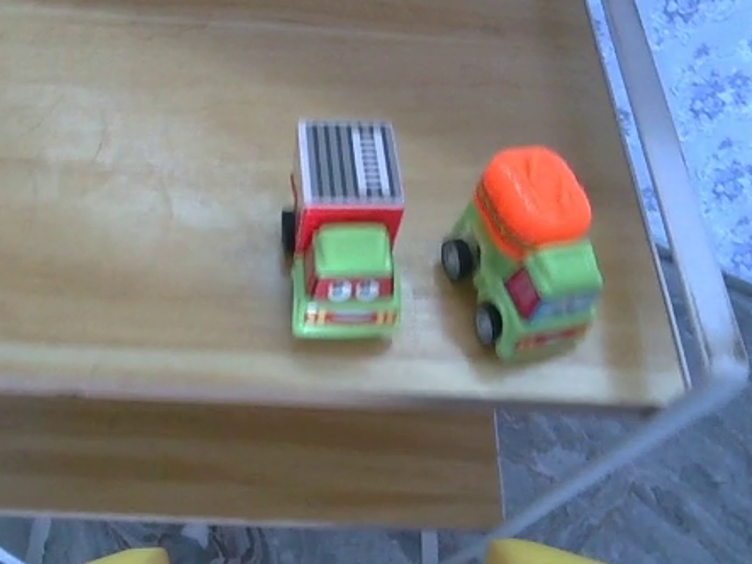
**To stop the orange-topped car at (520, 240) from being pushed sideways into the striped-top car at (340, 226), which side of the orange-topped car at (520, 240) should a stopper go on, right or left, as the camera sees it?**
left

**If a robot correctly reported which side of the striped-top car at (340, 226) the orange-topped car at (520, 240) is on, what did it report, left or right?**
right

